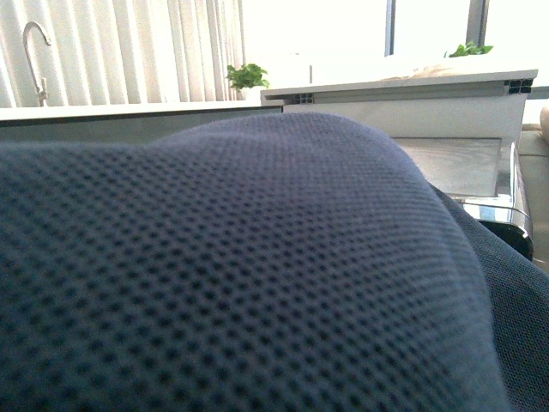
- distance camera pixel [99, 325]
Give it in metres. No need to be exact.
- 0.05 metres.
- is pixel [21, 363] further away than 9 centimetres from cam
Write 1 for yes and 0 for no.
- 0
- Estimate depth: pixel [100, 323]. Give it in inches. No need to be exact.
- The camera is 2 inches from pixel [100, 323].
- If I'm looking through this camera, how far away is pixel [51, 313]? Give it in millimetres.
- I'd say 51 millimetres.
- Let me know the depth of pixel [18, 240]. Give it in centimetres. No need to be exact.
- Pixel [18, 240] sits about 6 centimetres away.
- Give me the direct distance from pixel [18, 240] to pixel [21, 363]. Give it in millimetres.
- ~20 millimetres
